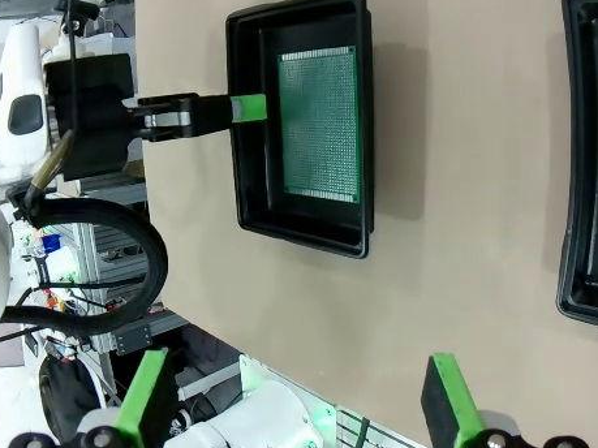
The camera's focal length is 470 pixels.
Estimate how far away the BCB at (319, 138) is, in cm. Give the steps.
Physical size: about 11.9 cm
Edges: (316, 50), (322, 198)
Apparent size = sqrt((322 - 316)^2 + (198 - 50)^2) = 148 px
Distance = focal length * physical size / apparent size = 470 * 11.9 / 148 = 37.8 cm
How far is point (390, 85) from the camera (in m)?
0.339
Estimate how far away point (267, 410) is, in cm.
70.4
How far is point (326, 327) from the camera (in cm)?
45.0
